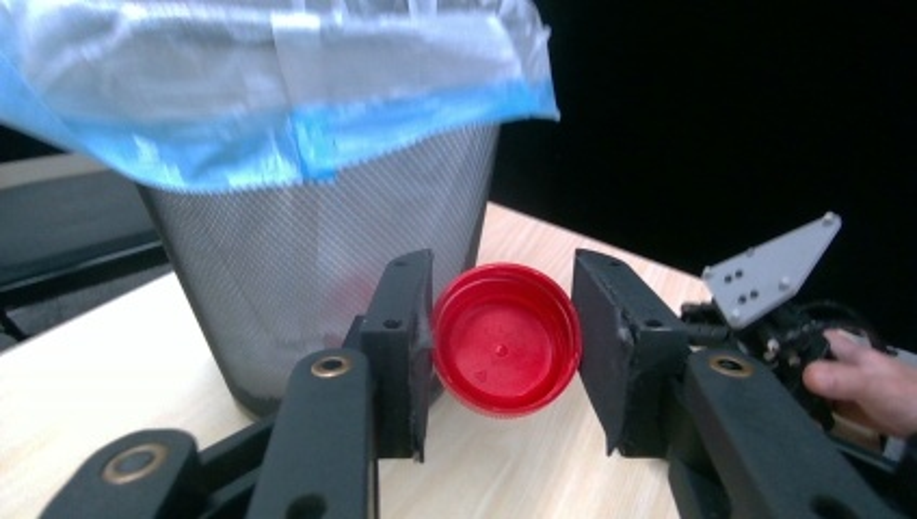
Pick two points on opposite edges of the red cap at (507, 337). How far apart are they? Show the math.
Physical size ≈ 3.0 cm
Edge pixels: (507, 262), (507, 416)
Size in the image = 416 - 262 = 154 px
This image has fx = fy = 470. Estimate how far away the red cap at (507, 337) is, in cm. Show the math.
Distance from the camera = focal length * physical size / size in the image = 470 * 3.0 / 154 = 9.2 cm
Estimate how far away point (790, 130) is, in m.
1.04
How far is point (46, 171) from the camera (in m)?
1.07
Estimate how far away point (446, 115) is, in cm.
17.9
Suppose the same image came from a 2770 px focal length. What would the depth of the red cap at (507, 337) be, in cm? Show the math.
Distance from the camera = focal length * physical size / size in the image = 2770 * 3.0 / 154 = 54.0 cm
